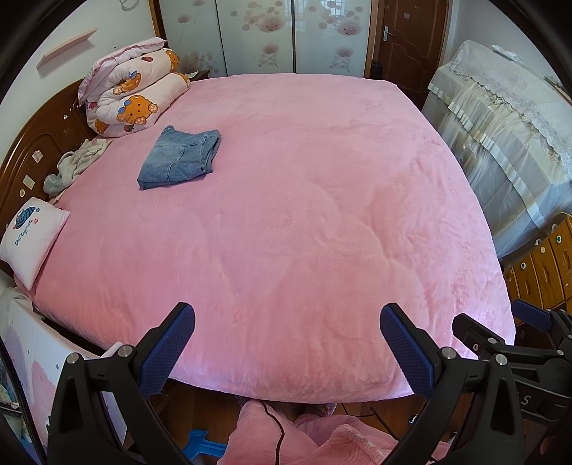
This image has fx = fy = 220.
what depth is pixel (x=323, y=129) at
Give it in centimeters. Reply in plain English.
Looks like 71.6 cm.

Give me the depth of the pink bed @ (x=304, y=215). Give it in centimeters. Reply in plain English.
About 48.6 cm.

